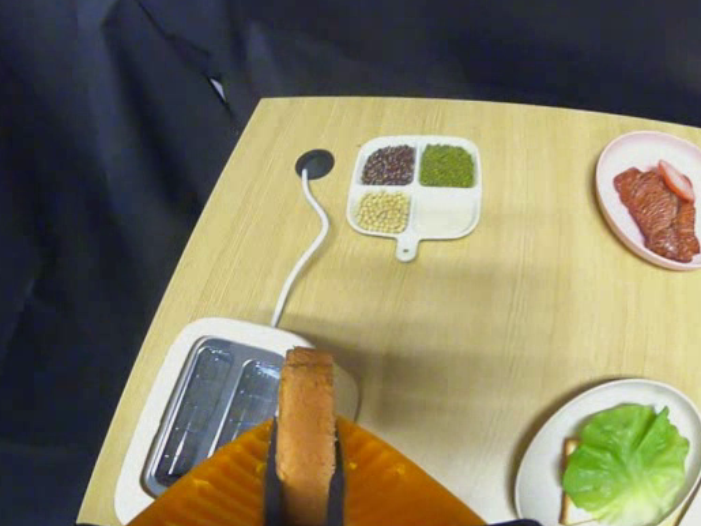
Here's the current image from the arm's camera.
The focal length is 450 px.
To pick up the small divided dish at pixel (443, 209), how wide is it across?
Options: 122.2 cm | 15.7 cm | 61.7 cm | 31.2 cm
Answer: 15.7 cm
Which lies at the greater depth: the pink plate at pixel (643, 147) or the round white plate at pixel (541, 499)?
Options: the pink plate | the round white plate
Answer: the pink plate
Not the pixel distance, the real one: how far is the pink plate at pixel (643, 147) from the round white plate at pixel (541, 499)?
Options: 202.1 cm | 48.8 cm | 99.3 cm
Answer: 48.8 cm
